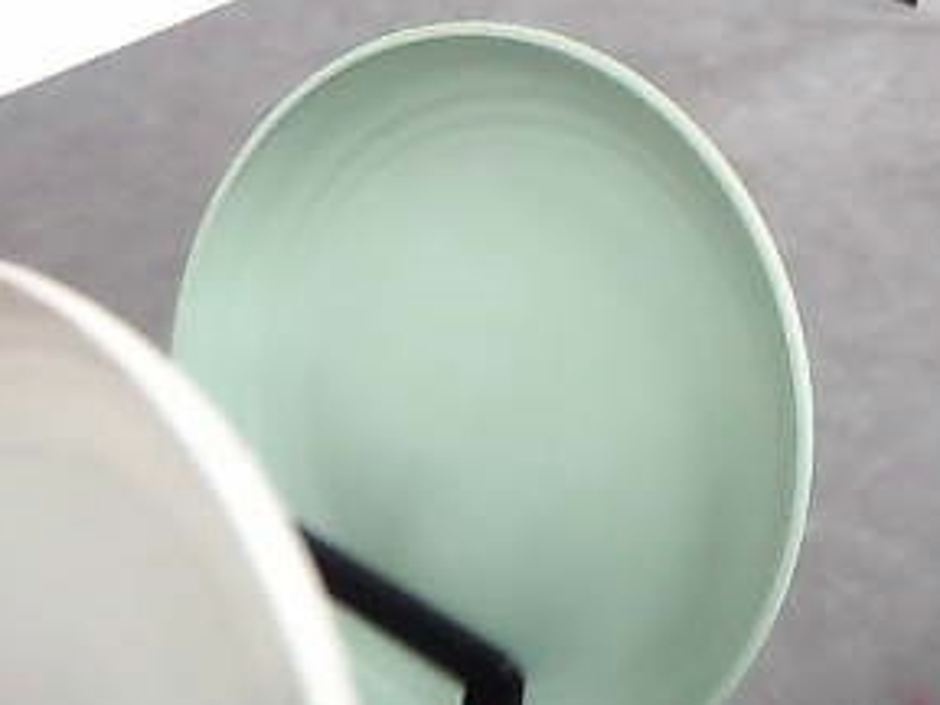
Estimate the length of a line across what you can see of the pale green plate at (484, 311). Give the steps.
Actual size: about 19.7 cm
Edges: (314, 77), (751, 658)
Size in the image = sqrt((751 - 314)^2 + (658 - 77)^2) = 727 px
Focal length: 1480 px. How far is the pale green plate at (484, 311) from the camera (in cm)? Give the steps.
Depth = focal length * actual size / size in the image = 1480 * 19.7 / 727 = 40.1 cm
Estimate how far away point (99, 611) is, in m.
0.319
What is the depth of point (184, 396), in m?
0.266
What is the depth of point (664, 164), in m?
0.354
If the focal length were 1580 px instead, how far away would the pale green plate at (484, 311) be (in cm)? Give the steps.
Depth = focal length * actual size / size in the image = 1580 * 19.7 / 727 = 42.8 cm
